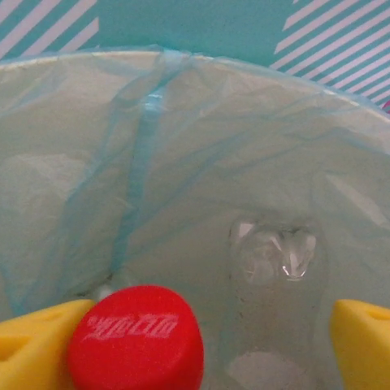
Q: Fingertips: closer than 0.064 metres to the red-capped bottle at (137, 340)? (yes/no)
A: Yes.
